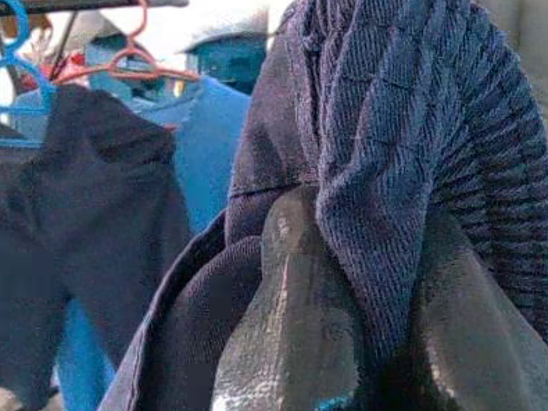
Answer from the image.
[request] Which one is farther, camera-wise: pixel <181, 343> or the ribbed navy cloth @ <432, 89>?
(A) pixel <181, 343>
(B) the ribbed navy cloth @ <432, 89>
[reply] (A) pixel <181, 343>
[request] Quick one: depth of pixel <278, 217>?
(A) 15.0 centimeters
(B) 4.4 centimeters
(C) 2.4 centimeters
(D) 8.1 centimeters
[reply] (D) 8.1 centimeters
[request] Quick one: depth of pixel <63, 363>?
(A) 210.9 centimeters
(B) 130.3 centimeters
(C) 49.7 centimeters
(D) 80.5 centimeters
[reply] (D) 80.5 centimeters
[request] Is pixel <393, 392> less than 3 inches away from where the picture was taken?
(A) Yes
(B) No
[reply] (A) Yes
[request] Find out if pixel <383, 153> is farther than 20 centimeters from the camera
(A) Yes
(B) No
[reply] (B) No
